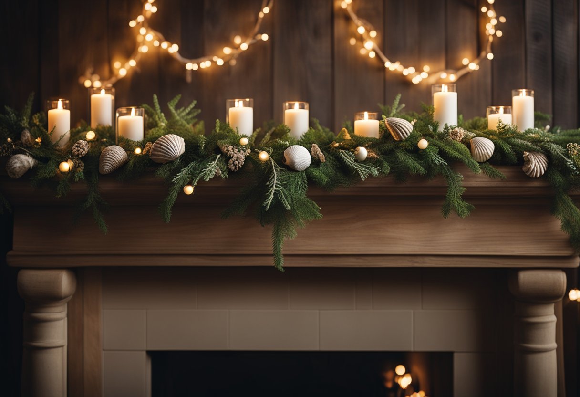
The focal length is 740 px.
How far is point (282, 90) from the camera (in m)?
2.250
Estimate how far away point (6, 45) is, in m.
2.234
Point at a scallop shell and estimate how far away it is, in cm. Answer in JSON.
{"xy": [168, 149], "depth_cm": 182.5}
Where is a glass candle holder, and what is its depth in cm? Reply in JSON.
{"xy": [445, 104], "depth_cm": 196.3}
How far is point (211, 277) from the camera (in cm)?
206.8
